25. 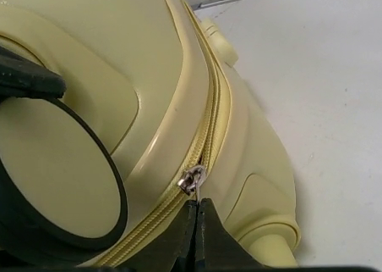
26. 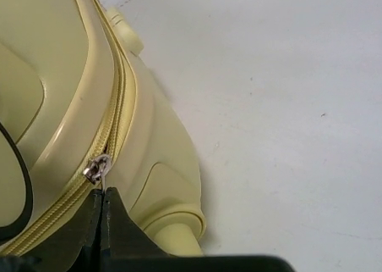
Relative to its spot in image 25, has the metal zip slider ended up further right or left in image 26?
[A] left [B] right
A

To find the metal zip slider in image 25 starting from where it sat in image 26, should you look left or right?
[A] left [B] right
B

